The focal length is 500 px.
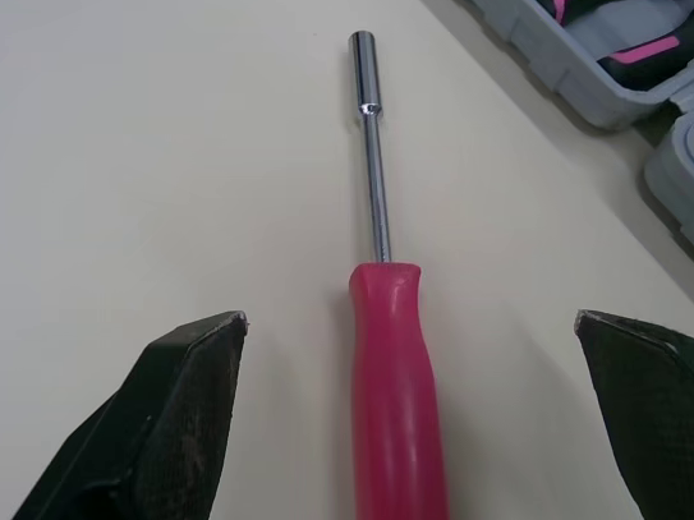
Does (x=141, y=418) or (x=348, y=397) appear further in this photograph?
(x=348, y=397)

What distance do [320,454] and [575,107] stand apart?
135 mm

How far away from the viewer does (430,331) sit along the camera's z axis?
0.435 feet

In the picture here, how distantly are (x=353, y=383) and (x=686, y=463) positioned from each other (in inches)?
2.73

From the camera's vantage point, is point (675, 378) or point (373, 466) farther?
point (373, 466)

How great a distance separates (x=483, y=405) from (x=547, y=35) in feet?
0.39

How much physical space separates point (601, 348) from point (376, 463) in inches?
2.02

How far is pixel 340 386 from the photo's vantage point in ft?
0.41

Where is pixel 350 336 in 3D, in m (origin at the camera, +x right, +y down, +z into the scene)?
(0.001, 0.020, 0.131)

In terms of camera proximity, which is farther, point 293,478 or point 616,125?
point 616,125

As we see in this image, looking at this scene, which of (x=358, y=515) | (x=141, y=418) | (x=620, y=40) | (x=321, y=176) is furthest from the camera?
(x=620, y=40)

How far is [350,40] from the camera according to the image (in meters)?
0.17

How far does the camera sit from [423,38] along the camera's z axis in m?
0.17

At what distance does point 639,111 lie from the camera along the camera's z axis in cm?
15.6

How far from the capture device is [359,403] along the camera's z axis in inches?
4.46

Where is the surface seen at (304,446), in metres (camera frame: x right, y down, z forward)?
(-0.010, 0.044, 0.118)

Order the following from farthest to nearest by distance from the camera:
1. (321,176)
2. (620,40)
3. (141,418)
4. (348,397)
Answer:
(620,40)
(321,176)
(348,397)
(141,418)

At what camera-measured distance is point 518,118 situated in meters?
0.17

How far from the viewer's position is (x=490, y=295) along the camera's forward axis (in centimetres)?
13.8

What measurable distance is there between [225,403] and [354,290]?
0.158ft

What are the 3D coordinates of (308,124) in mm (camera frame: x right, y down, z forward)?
(-11, -41, 155)

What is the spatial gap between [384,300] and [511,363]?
0.130 feet

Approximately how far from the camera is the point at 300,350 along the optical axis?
0.13 metres
